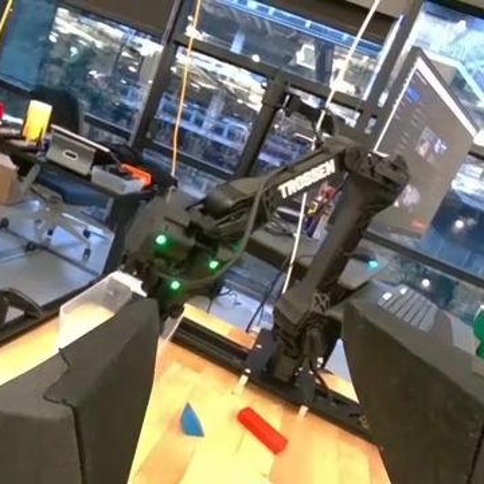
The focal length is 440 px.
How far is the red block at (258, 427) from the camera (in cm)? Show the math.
True size ≈ 7.9 cm
Opposite edges: (239, 410), (283, 448)
Apparent size = √((283 − 239)² + (448 − 410)²) = 58 px
Depth = focal length × true size / apparent size = 440 × 7.9 / 58 = 59.9 cm
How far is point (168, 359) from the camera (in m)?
0.722
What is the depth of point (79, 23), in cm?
366.3
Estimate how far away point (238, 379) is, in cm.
74.5
